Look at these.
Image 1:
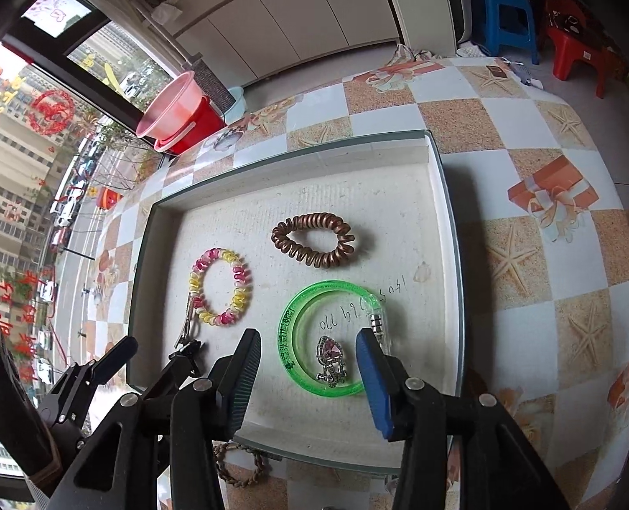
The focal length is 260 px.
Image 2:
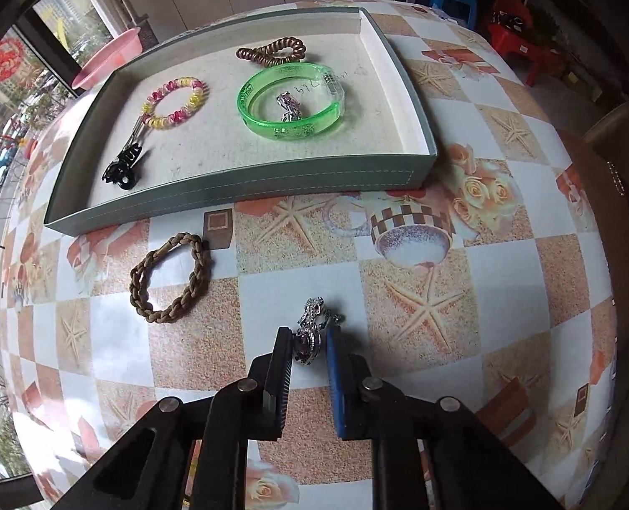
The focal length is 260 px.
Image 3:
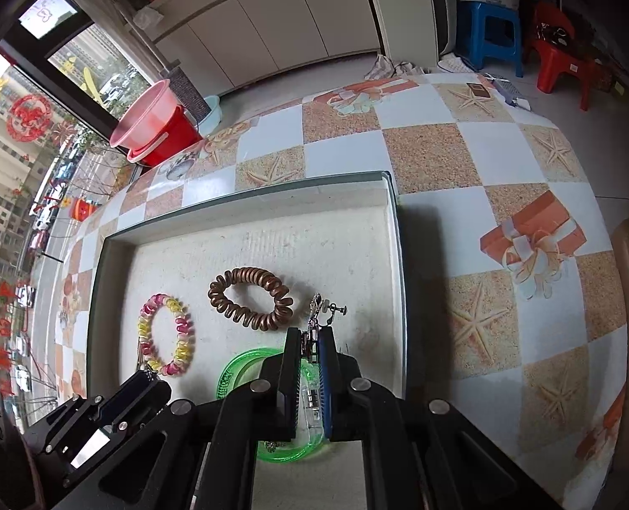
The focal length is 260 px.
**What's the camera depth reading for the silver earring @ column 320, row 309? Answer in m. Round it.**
0.15 m, roughly.

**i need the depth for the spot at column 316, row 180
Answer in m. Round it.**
The depth is 0.15 m.

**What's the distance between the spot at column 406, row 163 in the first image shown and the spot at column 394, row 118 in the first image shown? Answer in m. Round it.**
I get 0.06 m.

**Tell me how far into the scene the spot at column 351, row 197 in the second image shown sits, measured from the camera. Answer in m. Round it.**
0.15 m or so.

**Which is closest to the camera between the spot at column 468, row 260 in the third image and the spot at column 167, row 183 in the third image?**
The spot at column 468, row 260 in the third image, by the look of it.

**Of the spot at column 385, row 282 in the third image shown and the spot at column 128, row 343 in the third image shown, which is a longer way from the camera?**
The spot at column 128, row 343 in the third image shown is the farther one.

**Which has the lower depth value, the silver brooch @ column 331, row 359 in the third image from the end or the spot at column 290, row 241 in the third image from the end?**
The silver brooch @ column 331, row 359 in the third image from the end is nearer the lens.

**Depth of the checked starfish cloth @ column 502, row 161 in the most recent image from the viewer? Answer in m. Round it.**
Close to 0.15 m.

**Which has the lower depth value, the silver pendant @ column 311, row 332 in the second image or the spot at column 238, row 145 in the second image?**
The nearer one is the silver pendant @ column 311, row 332 in the second image.

